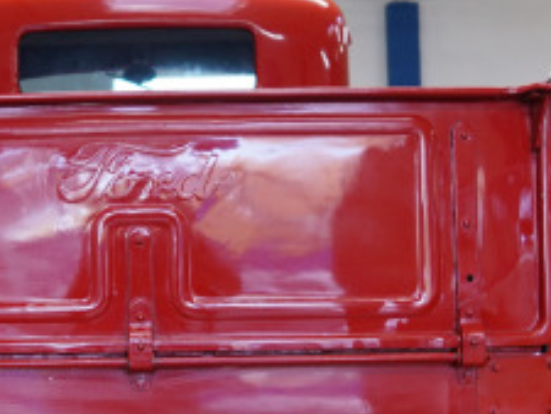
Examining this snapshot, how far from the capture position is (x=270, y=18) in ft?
10.5

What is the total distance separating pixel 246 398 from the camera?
5.51ft

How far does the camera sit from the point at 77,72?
3.13 metres

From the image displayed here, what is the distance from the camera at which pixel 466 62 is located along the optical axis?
1518 centimetres

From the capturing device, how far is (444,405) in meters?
1.74

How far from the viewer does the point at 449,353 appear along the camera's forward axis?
5.72ft

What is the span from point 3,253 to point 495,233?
99cm

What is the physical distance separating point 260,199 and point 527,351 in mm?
609

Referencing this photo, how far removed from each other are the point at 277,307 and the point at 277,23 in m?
1.72

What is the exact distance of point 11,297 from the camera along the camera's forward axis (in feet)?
5.43

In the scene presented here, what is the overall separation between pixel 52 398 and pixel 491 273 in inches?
35.9

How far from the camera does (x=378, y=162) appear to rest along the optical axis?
180cm

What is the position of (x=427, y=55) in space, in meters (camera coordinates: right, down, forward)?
(2.42, -2.46, 15.14)

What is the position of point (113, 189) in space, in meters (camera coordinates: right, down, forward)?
(-0.33, -0.03, 1.71)

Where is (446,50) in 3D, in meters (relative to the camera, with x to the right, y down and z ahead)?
(2.74, -2.53, 15.16)

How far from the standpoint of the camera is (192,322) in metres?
1.69

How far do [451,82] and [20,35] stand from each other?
40.1ft

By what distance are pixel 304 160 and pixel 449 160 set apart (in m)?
0.29
